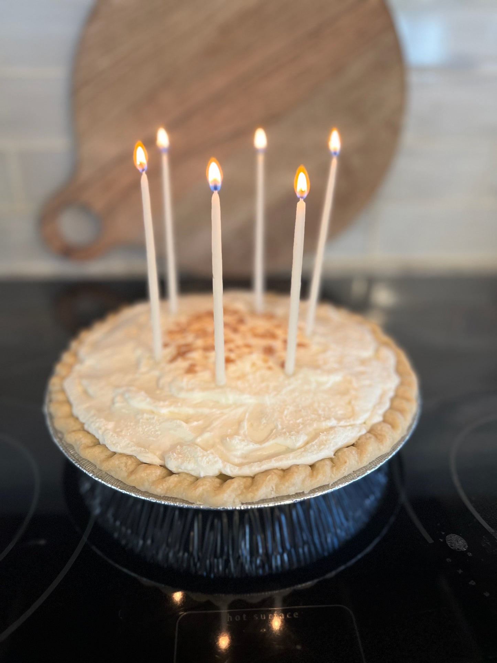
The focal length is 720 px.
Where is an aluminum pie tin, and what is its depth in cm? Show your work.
Location: (239, 507)
Endpoints: (64, 454), (385, 462)
Apparent size = sqrt((385 - 64)^2 + (462 - 454)^2) = 321 px
Physical size: about 19.4 cm
Distance = focal length * physical size / apparent size = 720 * 19.4 / 321 = 43.5 cm
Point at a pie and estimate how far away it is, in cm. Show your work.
Location: (233, 415)
Endpoints: (47, 402), (416, 399)
Apparent size = sqrt((416 - 47)^2 + (402 - 399)^2) = 369 px
Physical size: about 24.2 cm
Distance = focal length * physical size / apparent size = 720 * 24.2 / 369 = 47.2 cm
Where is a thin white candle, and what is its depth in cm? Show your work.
Location: (216, 268)
Endpoints: (213, 157), (220, 384)
Apparent size = sqrt((220 - 213)^2 + (384 - 157)^2) = 227 px
Physical size: about 13.7 cm
Distance = focal length * physical size / apparent size = 720 * 13.7 / 227 = 43.5 cm
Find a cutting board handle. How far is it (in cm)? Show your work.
Location: (55, 226)
Endpoints: (55, 194), (90, 257)
Apparent size = sqrt((90 - 55)^2 + (257 - 194)^2) = 72 px
Physical size: about 7.1 cm
Distance = focal length * physical size / apparent size = 720 * 7.1 / 72 = 71.0 cm
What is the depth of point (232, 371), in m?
0.490
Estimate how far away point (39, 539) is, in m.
0.456
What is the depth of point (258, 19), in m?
0.636
